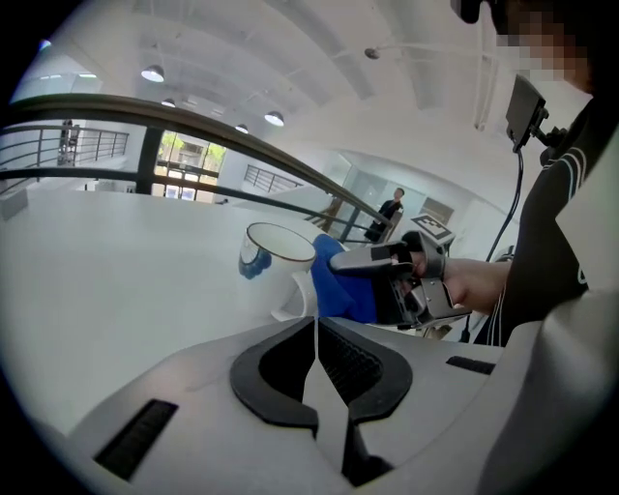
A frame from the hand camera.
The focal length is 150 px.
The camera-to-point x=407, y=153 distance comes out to 8 ft.
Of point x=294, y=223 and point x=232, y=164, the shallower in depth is point x=294, y=223.
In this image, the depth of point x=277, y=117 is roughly 9 ft.
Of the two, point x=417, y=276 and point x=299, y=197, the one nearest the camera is point x=417, y=276.
